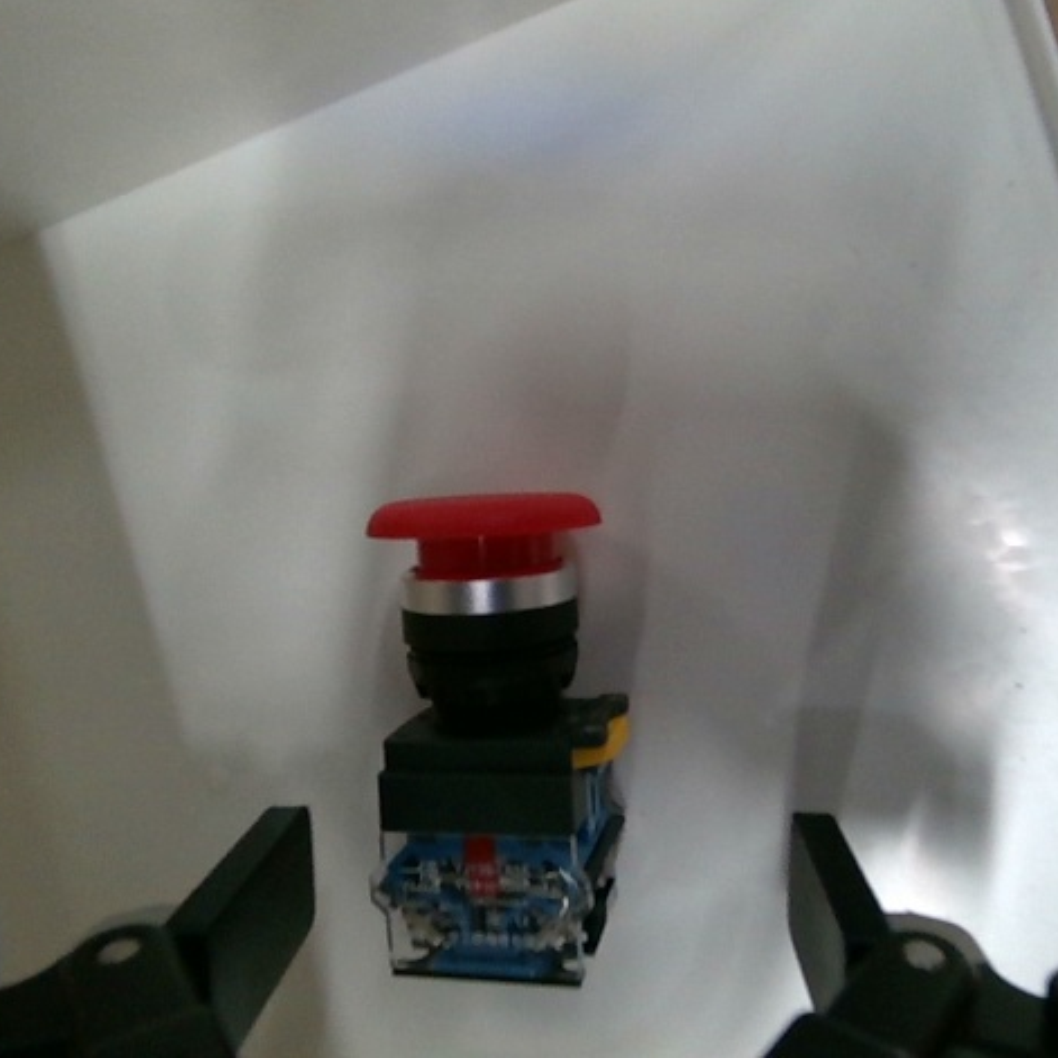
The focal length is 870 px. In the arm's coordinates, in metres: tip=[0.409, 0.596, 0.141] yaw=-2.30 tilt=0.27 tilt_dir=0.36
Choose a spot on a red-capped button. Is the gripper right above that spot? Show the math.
Red-capped button: pixel (495, 535)
Where the gripper would land: (561, 838)
Error right in the picture: about -0.002 m
Error up in the picture: about 0.057 m
Picture right, in the arm's axes = (cos(yaw), sin(yaw)) = (cos(-2.30), sin(-2.30)) = (-0.666, -0.746)
Picture up, in the arm's axes = (-sin(yaw), cos(yaw)) = (0.746, -0.666)
Move = error right * picture right + error up * picture up = -0.002 * (-0.666, -0.746) + 0.057 * (0.746, -0.666) = (0.044, -0.036) m
Goal = tip + move = (0.409, 0.596) + (0.044, -0.036) = (0.453, 0.560) m
Length of the move = sqrt(0.044^2 + (-0.036)^2) = 0.057 m
Lined up (within 0.02 m)? 0.057 >= 0.02, so no
